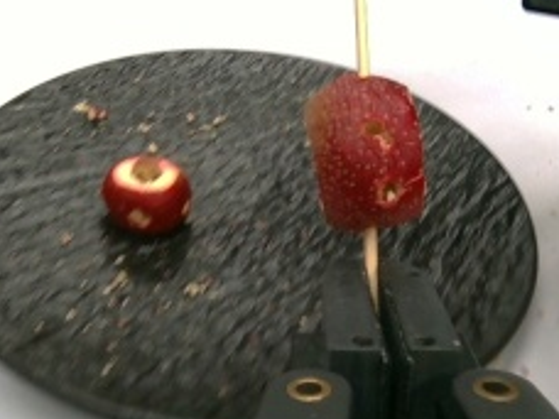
Measured side to side, is the loose fruit larger than 50 mm? Reply YES or NO.

NO.

Quick one: depth of the loose fruit? A rough figure will do.

Around 176 mm.

